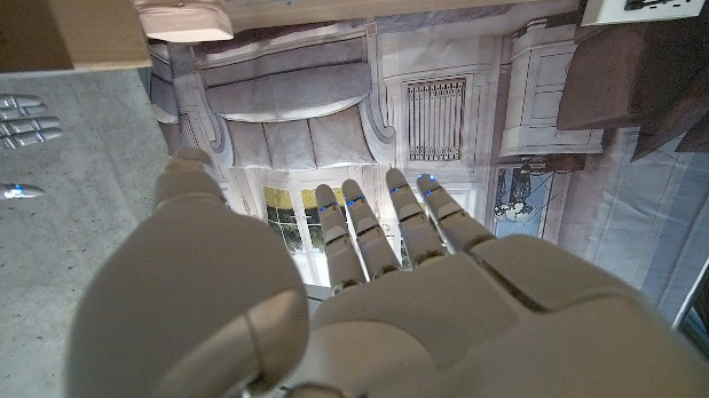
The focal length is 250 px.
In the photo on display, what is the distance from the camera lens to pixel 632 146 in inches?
21.95

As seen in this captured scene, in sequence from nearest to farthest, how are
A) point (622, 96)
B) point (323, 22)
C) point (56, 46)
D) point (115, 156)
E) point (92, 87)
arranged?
1. point (56, 46)
2. point (622, 96)
3. point (323, 22)
4. point (92, 87)
5. point (115, 156)

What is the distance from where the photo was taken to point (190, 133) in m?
0.955

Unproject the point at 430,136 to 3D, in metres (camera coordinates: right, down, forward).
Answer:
(0.204, -0.154, 0.694)

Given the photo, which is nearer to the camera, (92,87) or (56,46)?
(56,46)

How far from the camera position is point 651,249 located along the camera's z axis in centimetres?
61.2

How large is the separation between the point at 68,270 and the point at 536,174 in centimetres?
141.6

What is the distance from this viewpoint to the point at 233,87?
844 mm

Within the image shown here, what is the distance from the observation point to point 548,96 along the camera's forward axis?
22.85 inches

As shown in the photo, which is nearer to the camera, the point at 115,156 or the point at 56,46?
the point at 56,46

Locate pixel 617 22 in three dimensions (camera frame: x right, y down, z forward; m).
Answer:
(0.461, -0.284, 0.459)

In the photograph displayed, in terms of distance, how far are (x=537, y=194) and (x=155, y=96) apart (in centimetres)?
126.2

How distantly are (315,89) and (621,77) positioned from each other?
68.6 cm

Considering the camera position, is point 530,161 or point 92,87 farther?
point 92,87

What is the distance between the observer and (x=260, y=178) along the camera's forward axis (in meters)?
0.963

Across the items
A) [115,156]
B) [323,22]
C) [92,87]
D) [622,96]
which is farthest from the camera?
[115,156]

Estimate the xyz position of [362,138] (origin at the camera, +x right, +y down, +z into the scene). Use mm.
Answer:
(23, -163, 761)

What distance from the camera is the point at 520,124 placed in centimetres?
61.8

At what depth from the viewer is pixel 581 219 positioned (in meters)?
0.643

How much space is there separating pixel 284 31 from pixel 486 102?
1.831 feet

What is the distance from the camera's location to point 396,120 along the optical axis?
70.8 centimetres

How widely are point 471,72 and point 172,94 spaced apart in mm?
973

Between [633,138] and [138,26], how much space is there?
2.730 ft
